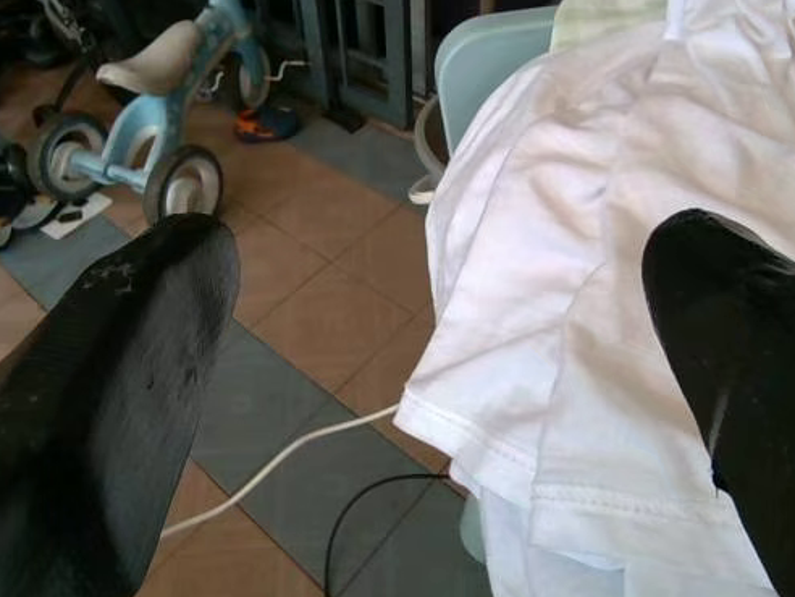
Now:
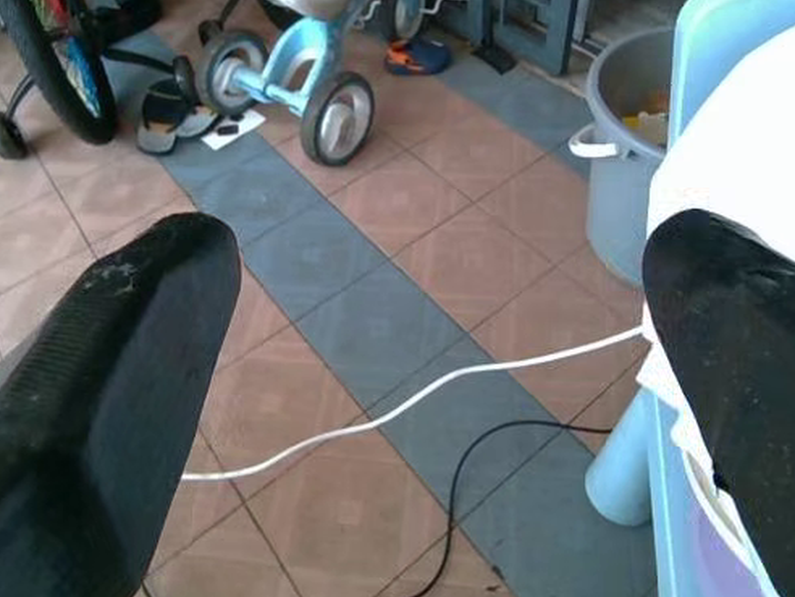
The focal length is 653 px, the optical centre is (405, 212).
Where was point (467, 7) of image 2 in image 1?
[311, 71]
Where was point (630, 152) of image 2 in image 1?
hidden
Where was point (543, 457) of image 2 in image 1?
[417, 512]
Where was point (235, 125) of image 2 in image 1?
[78, 211]
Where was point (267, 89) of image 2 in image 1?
[108, 170]
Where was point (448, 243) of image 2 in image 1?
[307, 306]
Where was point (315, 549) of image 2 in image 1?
out of view
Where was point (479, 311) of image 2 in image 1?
[342, 371]
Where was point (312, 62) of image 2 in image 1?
[153, 138]
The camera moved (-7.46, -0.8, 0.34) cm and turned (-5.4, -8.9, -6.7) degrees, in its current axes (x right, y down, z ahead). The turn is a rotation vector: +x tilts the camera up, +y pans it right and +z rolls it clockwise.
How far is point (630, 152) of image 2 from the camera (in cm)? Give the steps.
Same point in image 1: hidden, so can't triangulate
Estimated depth ≈ 80.5 cm
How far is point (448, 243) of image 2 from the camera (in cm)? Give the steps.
Same point in image 1: (307, 306)
Lens distortion: small
With the camera's turn undone = (307, 306) rotated by (5.4, 8.9, 6.7) degrees = (403, 237)
Parallax in x = 403 − 448 = -45 px
Pixels from centre = 403 − 405 = -2 px
Depth = (focal length × move right − pixels from centre × move ahead) / parallax = (653 × (-7.46) − (-2) × 0.34) / (-45) = (-4871.38 − (-0.68)) / (-45) = -4870.7 / (-45) = 108.2 cm
